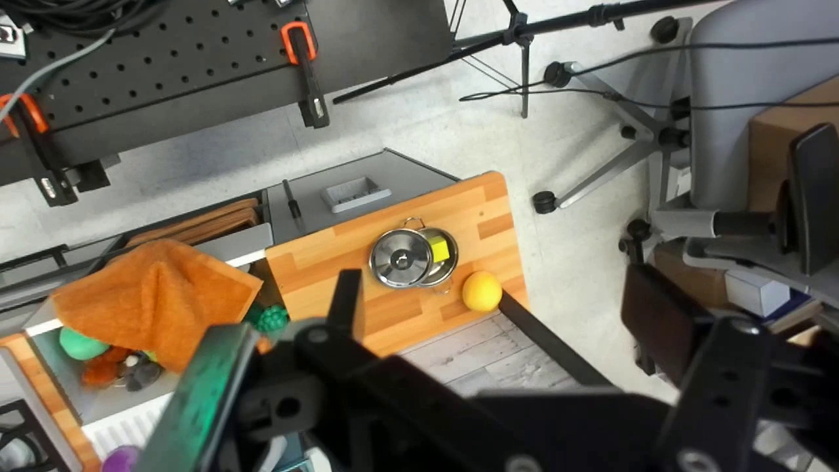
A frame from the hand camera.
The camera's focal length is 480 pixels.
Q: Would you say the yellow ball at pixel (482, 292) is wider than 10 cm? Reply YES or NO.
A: NO
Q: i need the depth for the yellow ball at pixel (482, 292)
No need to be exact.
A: 77 cm
